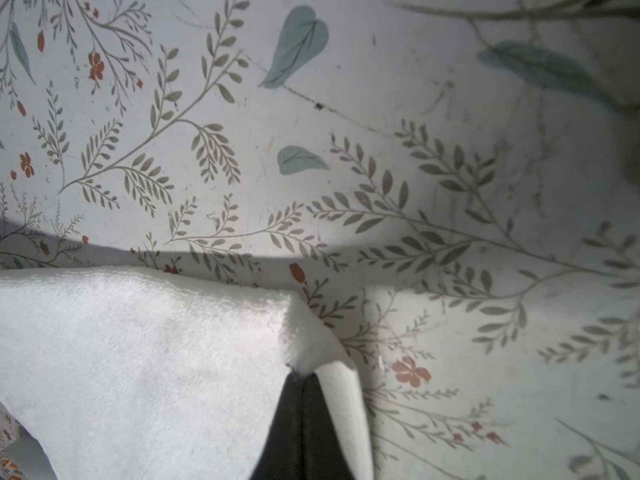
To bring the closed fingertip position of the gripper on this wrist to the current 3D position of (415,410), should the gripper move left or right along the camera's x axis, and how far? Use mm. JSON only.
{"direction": "right", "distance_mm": 50}

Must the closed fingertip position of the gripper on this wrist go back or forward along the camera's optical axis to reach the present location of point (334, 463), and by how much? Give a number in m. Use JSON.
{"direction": "back", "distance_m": 0.036}

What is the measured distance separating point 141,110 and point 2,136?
0.149 m

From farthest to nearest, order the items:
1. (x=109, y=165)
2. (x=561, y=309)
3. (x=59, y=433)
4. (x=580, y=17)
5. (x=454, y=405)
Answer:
(x=59, y=433) > (x=109, y=165) > (x=454, y=405) > (x=561, y=309) > (x=580, y=17)

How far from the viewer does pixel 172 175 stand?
0.451ft

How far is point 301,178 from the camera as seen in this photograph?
114 mm

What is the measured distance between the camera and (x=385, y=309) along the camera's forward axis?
0.118m

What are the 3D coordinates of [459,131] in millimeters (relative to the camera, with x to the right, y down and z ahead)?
(46, -34, 92)

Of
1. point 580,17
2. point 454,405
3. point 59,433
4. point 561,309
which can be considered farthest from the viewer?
point 59,433

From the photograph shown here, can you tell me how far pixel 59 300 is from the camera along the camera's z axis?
0.177 meters

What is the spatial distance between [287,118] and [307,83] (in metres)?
0.014

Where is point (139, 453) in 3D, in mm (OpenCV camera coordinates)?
(-147, 162, 213)

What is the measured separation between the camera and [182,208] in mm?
141

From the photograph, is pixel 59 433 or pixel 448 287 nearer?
pixel 448 287

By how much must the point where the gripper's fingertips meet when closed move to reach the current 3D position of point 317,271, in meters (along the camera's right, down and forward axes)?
(0.005, -0.035, 0.029)

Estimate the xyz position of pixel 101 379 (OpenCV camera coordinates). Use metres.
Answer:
(-0.173, 0.103, 0.204)

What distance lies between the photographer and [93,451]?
0.807 ft

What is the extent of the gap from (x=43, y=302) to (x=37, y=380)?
115 millimetres

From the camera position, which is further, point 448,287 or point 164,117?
point 164,117

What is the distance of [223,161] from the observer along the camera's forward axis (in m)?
0.125

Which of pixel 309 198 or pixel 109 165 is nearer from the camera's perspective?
pixel 309 198

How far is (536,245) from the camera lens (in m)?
0.093

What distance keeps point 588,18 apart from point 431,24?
3.9 centimetres

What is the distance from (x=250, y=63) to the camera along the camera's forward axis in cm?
10.8

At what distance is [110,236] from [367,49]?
18.1 cm

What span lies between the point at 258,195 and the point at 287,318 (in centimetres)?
5.5

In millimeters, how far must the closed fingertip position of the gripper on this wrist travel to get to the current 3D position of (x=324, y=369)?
17
